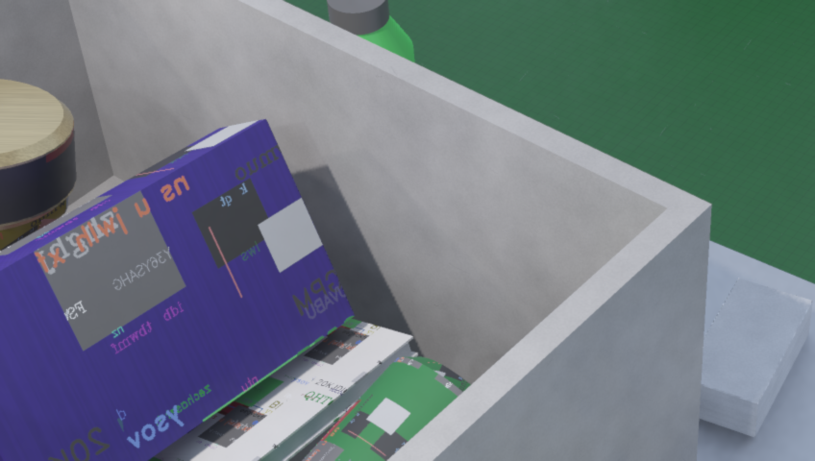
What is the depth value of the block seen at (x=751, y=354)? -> 736 millimeters from the camera.
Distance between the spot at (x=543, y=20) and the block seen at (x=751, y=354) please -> Just about 1558 millimeters.
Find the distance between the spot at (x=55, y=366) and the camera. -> Approximately 628 millimeters.
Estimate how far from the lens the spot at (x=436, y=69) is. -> Maybe 2193 millimeters.
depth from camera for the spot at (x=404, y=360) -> It's roughly 653 millimeters from the lens.
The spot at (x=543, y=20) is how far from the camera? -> Roughly 2256 millimeters.
